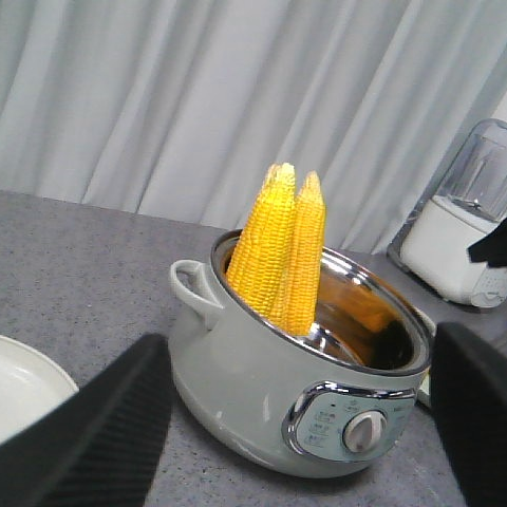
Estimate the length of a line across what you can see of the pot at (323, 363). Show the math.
Physical span ≈ 23.2 cm
Edges: (169, 335), (420, 382)
Span in the image = √((420 − 169)² + (382 − 335)²) = 255 px
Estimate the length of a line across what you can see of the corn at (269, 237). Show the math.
Physical span ≈ 4.4 cm
Edges: (243, 228), (288, 244)
Span in the image = √((288 − 243)² + (244 − 228)²) = 48 px
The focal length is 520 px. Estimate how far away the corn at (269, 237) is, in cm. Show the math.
Distance from the camera = focal length × physical span / span in the image = 520 × 4.4 / 48 = 47.7 cm
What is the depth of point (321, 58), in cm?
83.7
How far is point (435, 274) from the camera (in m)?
1.060
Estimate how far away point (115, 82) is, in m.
0.719
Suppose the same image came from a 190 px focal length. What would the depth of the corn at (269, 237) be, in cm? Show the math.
Distance from the camera = focal length × physical span / span in the image = 190 × 4.4 / 48 = 17.4 cm
